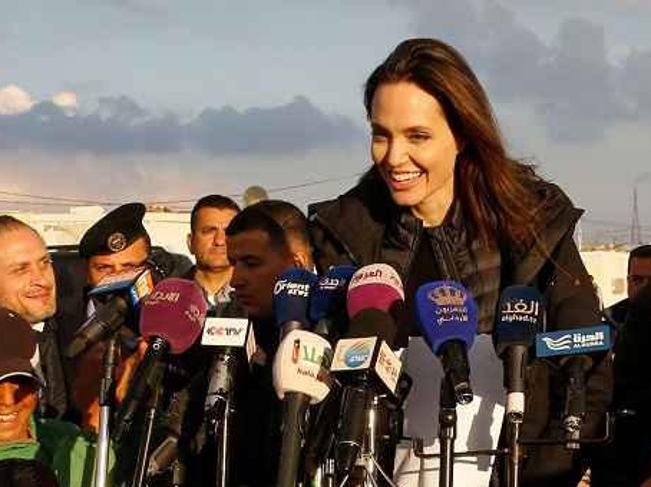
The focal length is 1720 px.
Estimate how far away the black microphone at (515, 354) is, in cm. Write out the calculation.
Edge pixels: (527, 285), (511, 412)
Real size across the line of sight ≈ 33.6 cm
Apparent size = √((527 - 511)² + (412 - 285)²) = 128 px
Depth = focal length · real size / apparent size = 1720 · 33.6 / 128 = 451.5 cm
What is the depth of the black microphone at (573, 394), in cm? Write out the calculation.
Edge pixels: (564, 329), (580, 447)
Real size across the line of sight ≈ 31.2 cm
Apparent size = √((580 - 564)² + (447 - 329)²) = 119 px
Depth = focal length · real size / apparent size = 1720 · 31.2 / 119 = 451.0 cm
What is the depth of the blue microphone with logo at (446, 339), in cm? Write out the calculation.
Edge pixels: (457, 282), (457, 403)
Real size across the line of sight ≈ 31.6 cm
Apparent size = 403 - 282 = 121 px
Depth = focal length · real size / apparent size = 1720 · 31.6 / 121 = 449.2 cm
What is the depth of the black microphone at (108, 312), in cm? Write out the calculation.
Edge pixels: (149, 268), (67, 356)
Real size across the line of sight ≈ 38.8 cm
Apparent size = √((149 - 67)² + (356 - 268)²) = 120 px
Depth = focal length · real size / apparent size = 1720 · 38.8 / 120 = 556.1 cm
